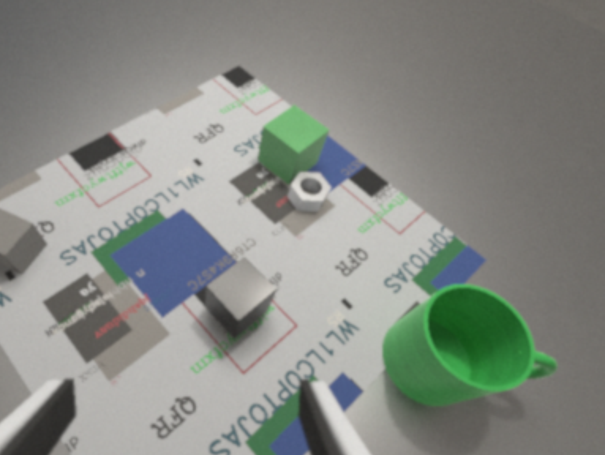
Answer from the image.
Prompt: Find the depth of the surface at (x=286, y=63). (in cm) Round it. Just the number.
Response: 58

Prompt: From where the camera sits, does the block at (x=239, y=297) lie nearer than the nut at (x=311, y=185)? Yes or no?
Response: yes

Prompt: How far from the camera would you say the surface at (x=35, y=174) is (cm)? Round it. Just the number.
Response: 39

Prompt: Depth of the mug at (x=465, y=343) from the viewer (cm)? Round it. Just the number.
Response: 38

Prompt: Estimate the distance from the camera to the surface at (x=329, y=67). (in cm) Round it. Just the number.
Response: 60

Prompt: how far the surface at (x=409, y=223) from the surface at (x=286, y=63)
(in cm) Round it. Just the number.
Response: 30

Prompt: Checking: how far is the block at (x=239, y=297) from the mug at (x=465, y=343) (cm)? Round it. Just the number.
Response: 22

